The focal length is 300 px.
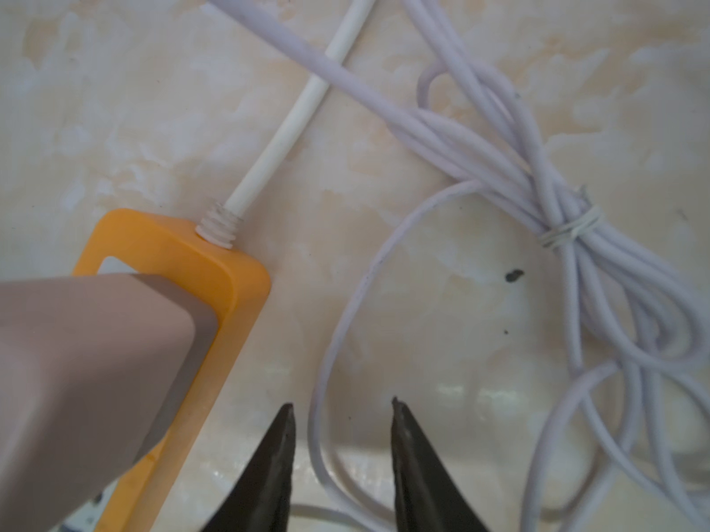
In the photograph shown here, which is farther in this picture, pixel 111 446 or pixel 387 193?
pixel 387 193

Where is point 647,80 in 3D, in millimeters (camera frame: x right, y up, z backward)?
(107, 64, -112)

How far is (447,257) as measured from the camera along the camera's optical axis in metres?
0.113

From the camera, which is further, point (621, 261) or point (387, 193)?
point (387, 193)

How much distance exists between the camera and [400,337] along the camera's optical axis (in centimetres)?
11.4

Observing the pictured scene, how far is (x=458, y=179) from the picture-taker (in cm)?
11.1

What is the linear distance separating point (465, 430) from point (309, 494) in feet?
0.206

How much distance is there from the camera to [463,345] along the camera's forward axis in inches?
4.46

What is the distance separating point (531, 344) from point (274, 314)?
96mm

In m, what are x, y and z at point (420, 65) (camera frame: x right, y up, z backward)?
(0.025, 0.072, -0.113)

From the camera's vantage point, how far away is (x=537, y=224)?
0.097 meters

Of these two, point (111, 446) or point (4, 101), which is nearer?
point (111, 446)

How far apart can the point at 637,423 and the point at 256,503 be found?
0.127 metres

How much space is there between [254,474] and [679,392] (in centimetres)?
14.4

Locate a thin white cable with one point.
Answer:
(334,351)

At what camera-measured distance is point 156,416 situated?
7.4 centimetres

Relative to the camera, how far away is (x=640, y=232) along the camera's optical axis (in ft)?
0.367

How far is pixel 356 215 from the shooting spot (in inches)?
4.49
